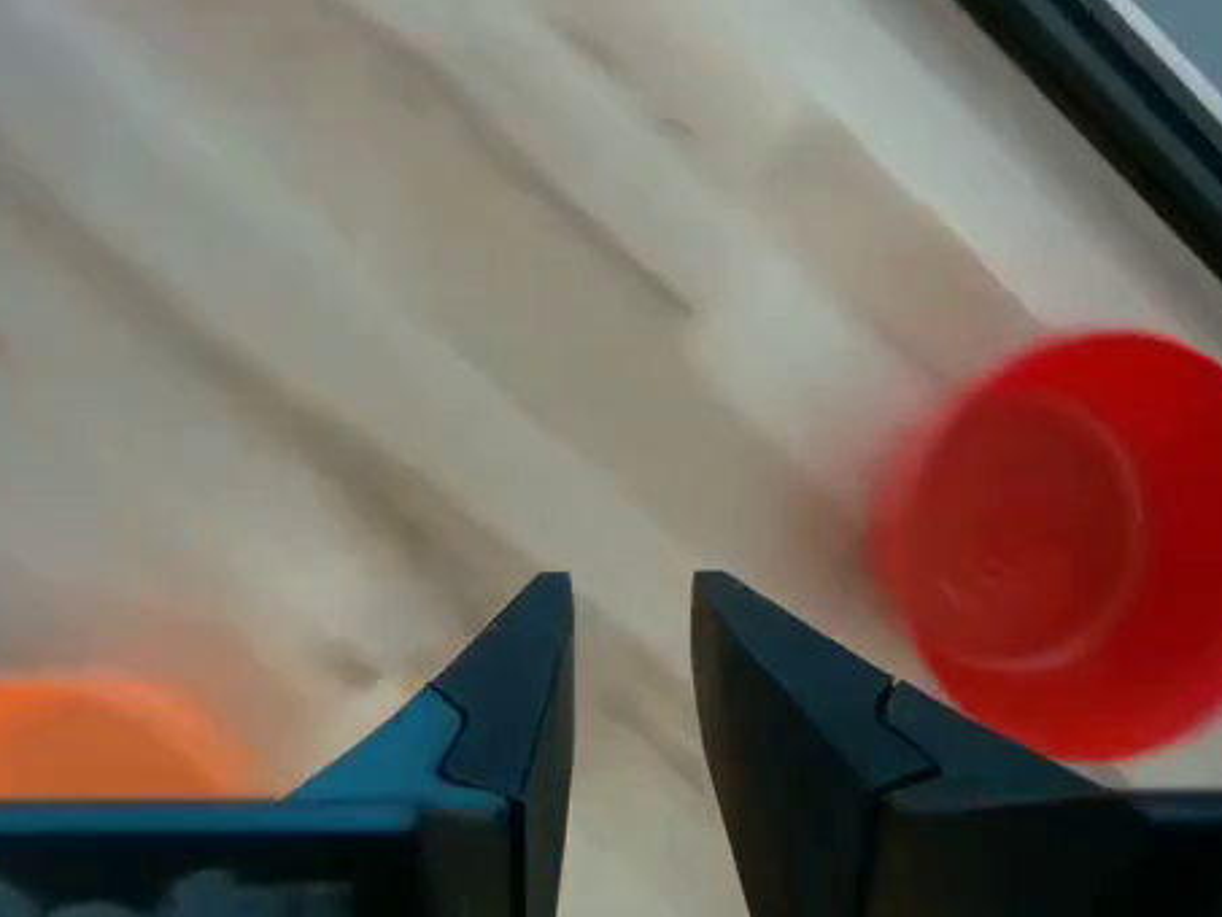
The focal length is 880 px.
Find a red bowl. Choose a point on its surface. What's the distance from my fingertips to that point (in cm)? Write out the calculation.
Where the fingertips would meet: at (653, 620), depth ≈ 10.9 cm
Red bowl: at (1085, 532), depth ≈ 28.2 cm
Ahead = object depth − fingertip depth = 28.2 − 10.9 = 17.3 cm
Right of the fingertips ≈ 15.7 cm
Down from the fingertips ≈ 0.1 cm
Distance = √(ahead² + right² + down²) = √(17.3² + 15.7² + 0.1²) = 23.4 cm
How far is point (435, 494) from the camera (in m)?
0.265
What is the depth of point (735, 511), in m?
0.273
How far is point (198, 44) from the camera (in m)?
0.253
